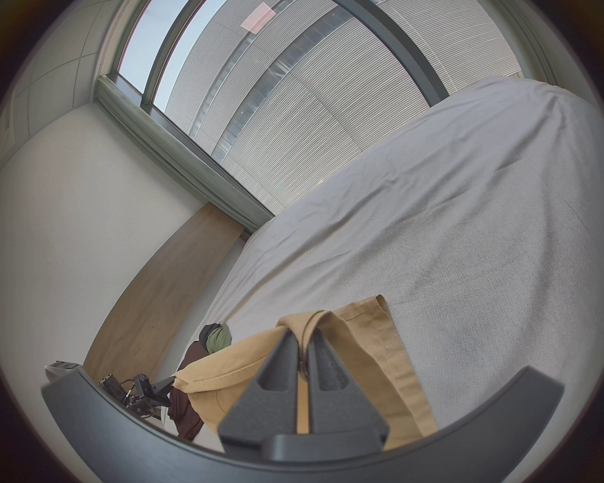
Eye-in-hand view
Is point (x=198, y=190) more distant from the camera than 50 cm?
yes

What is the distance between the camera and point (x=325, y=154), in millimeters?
about 960 mm

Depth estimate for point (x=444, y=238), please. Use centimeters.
about 18.9 cm

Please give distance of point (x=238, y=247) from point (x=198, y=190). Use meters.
about 0.579 m

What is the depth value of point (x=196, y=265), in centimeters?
about 98.2 cm

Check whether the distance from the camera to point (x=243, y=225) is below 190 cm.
yes

